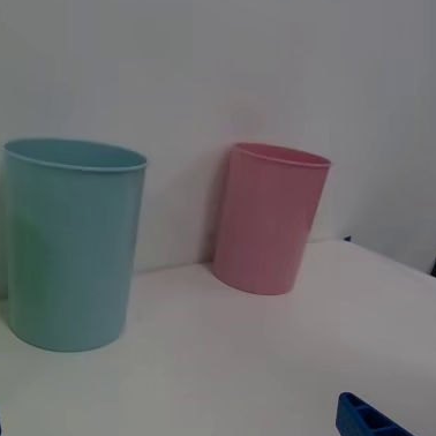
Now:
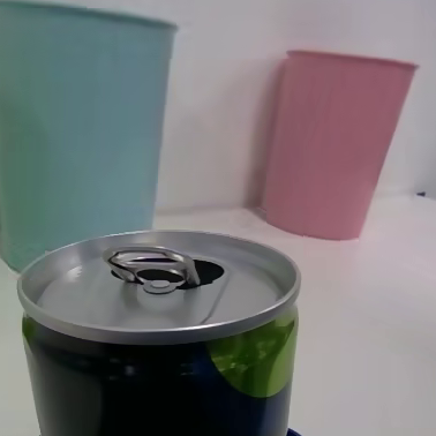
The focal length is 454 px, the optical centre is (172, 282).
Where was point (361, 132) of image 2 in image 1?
[289, 213]
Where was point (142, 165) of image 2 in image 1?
[123, 262]
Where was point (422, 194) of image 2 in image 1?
[348, 239]
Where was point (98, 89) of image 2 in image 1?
[93, 218]
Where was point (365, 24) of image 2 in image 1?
[294, 115]
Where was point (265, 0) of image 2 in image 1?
[214, 107]
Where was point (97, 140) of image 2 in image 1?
[91, 250]
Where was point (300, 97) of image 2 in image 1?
[242, 185]
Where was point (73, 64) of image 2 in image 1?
[75, 203]
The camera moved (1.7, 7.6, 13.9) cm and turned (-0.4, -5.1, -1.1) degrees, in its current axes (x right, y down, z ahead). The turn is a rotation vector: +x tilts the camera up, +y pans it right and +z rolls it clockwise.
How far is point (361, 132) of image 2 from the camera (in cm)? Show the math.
Same point in image 1: (289, 213)
Lens distortion: small
Without the rotation = (289, 213) rotated by (0.4, 5.1, 1.1) degrees = (335, 211)
Disparity in y = 211 − 132 = 79 px
Pixels from centre = 211 − 282 = -71 px
Depth = (focal length × move down − pixels from centre × move ahead) / disparity = (454 × 7.6 − (-71) × 13.9) / 79 = (3450.4 − (-986.9)) / 79 = 4437.3 / 79 = 56.2 cm
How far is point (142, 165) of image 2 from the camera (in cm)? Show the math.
Same point in image 1: (123, 262)
Lens distortion: small
Without the rotation = (123, 262) rotated by (0.4, 5.1, 1.1) degrees = (164, 258)
Disparity in y = 258 − 165 = 93 px
Pixels from centre = 258 − 282 = -24 px
Depth = (focal length × move down − pixels from centre × move ahead) / disparity = (454 × 7.6 − (-24) × 13.9) / 93 = (3450.4 − (-333.6)) / 93 = 3784 / 93 = 40.7 cm
